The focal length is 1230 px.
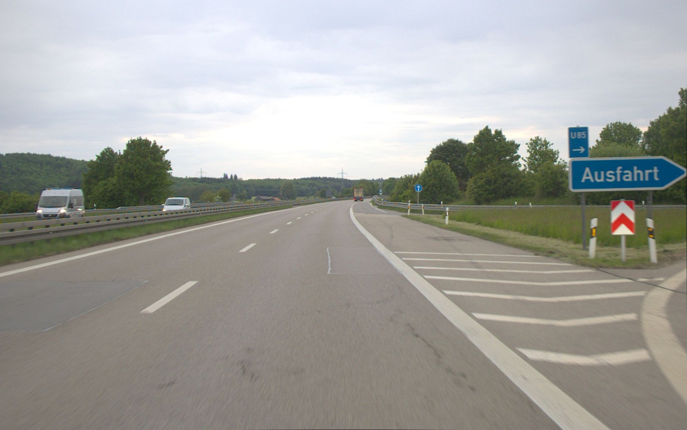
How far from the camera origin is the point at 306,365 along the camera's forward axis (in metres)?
11.0

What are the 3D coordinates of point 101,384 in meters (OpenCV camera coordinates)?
(-1.93, 1.39, 9.86)

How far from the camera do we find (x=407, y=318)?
605 inches

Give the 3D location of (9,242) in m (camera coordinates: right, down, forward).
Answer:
(-7.84, 0.75, 28.96)

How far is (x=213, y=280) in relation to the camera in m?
21.5

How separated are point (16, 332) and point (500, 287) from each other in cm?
904

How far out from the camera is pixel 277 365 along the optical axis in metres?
11.0

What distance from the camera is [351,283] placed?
2084cm

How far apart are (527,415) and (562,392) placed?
39.7 inches

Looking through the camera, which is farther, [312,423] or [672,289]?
[672,289]

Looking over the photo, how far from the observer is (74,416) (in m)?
8.40

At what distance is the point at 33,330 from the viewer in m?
13.6

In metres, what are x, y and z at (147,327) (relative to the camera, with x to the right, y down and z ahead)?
(-2.21, 1.32, 13.99)

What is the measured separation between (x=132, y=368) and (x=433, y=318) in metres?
5.42

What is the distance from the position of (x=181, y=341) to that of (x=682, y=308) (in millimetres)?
7354

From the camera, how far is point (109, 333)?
13.3 metres

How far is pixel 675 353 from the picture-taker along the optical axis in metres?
11.8

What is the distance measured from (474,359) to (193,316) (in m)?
4.89

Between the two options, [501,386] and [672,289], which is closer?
[501,386]

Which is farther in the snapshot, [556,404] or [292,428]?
[556,404]

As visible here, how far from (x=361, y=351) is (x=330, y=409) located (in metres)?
3.33

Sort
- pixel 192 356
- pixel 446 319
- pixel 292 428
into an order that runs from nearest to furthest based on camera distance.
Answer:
pixel 292 428
pixel 192 356
pixel 446 319

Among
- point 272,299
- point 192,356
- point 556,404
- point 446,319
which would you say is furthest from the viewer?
point 272,299
